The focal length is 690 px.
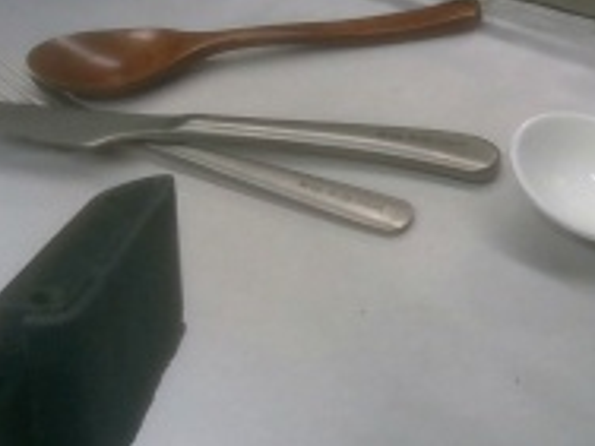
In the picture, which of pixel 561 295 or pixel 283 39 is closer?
pixel 561 295

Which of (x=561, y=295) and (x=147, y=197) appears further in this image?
(x=561, y=295)

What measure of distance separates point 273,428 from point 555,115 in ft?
0.38

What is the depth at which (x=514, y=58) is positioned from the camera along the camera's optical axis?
24.6 cm

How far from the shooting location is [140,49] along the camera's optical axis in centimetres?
27.1

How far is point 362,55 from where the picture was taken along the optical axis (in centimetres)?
26.6

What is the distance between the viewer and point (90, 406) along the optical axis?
70 millimetres

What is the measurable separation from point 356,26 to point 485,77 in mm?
57

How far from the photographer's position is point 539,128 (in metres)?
0.19

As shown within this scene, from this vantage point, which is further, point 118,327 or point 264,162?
point 264,162

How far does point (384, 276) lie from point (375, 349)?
0.02 metres

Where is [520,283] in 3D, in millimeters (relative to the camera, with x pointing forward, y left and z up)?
(184, -60, -16)

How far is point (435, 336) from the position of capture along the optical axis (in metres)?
0.18

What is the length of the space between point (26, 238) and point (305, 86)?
112 millimetres

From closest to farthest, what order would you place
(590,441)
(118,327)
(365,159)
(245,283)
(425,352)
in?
(118,327) → (590,441) → (425,352) → (245,283) → (365,159)

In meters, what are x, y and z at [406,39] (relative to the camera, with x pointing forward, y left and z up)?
(0.266, -0.043, 0.073)

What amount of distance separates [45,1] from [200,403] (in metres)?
0.25

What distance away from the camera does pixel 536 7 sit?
0.26m

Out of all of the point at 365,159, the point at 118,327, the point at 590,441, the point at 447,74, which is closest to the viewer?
the point at 118,327

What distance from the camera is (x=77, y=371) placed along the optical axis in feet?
0.22

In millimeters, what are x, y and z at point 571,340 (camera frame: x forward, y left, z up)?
(170, -68, -29)

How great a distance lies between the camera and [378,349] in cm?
18.1

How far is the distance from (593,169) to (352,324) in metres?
0.08
